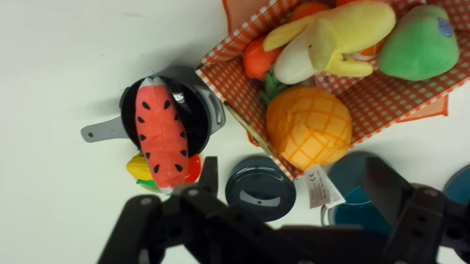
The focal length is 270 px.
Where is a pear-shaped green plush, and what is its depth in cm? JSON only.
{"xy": [416, 46], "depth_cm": 25.7}
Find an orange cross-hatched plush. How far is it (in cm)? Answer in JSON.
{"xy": [310, 124], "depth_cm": 26.1}
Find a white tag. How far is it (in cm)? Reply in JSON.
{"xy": [321, 188], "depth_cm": 25.9}
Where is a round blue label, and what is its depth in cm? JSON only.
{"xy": [445, 27], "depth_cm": 25.4}
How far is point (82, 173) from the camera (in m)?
0.485
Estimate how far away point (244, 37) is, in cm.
28.2
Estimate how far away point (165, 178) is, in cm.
30.4
